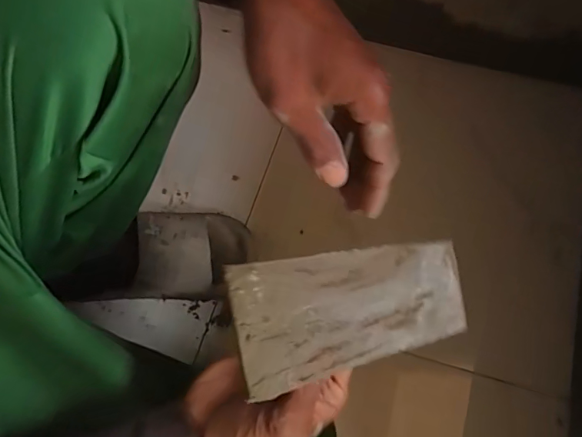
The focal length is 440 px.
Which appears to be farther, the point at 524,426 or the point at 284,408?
the point at 524,426

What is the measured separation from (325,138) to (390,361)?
0.428 meters

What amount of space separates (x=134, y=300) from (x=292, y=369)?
15.67 inches

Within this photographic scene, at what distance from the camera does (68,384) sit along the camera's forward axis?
39.7 centimetres

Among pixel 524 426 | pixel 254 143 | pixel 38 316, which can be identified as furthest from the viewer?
pixel 254 143

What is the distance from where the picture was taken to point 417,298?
28.7cm

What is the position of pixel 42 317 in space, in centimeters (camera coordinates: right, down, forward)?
(-20.4, 8.1, 38.5)

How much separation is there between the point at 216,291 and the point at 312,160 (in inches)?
13.26

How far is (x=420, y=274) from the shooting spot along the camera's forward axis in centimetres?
28.9

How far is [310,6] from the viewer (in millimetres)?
253

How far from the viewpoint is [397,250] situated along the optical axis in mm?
288

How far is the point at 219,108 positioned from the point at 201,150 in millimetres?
69

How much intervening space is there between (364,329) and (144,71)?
0.668 ft

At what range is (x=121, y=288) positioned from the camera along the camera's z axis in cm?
58.2

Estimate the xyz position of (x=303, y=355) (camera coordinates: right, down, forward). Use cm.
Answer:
(0.8, 8.2, 26.7)

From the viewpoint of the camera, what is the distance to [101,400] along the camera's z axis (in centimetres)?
39.5

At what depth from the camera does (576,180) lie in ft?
2.005

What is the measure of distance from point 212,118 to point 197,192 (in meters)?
0.116

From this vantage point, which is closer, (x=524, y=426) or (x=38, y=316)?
(x=38, y=316)

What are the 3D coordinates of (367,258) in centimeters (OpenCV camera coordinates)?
(4.9, 2.5, 28.2)

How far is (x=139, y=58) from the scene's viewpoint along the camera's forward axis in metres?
0.257

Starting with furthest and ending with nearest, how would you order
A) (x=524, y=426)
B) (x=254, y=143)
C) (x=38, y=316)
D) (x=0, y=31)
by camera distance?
(x=254, y=143), (x=524, y=426), (x=38, y=316), (x=0, y=31)
